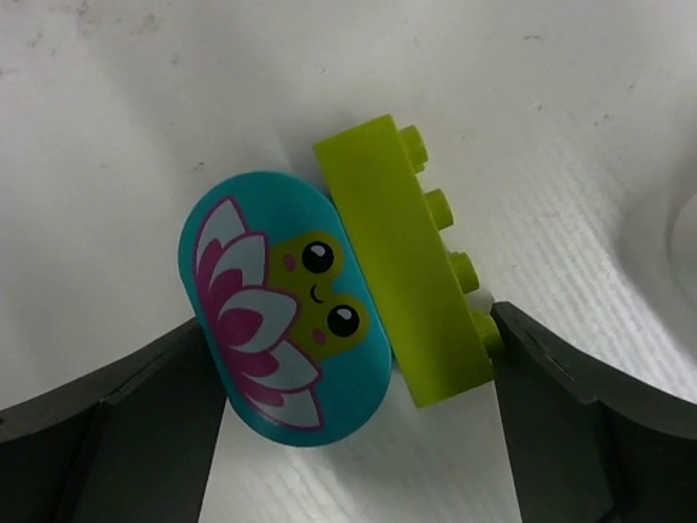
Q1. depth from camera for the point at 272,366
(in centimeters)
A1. 12.3 centimeters

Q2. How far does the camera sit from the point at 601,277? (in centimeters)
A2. 14.6 centimeters

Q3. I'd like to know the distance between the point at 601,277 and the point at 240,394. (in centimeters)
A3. 9.7 centimeters

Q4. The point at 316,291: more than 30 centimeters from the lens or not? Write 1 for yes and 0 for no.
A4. 0

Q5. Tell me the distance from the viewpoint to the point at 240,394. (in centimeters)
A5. 12.4 centimeters

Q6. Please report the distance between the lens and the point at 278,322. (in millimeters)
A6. 122 millimeters

